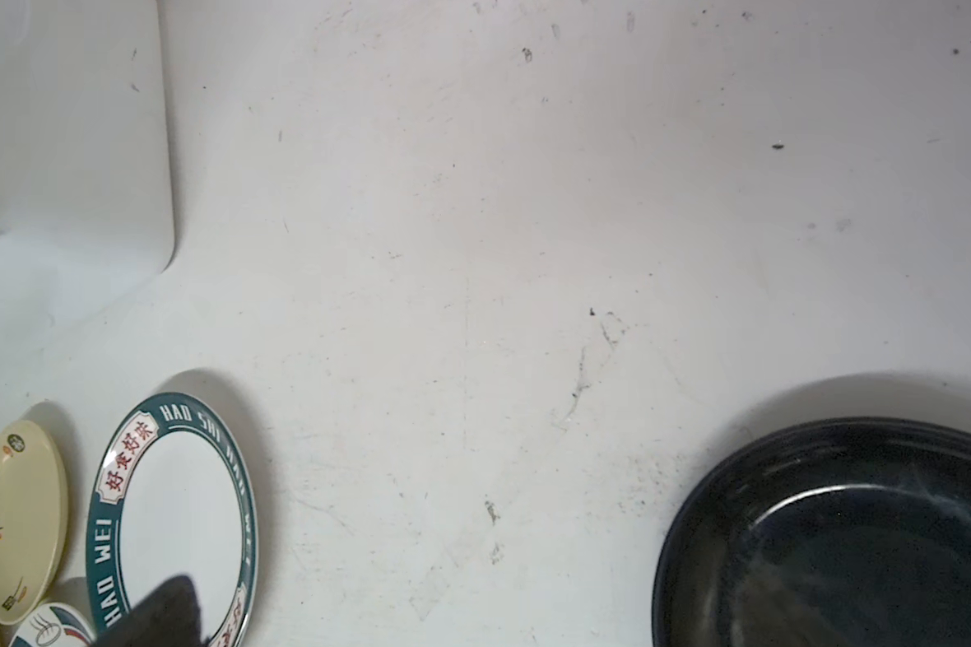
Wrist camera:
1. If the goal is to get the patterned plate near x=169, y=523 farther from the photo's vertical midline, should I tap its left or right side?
right
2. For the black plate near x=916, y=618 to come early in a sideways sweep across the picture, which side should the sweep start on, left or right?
right
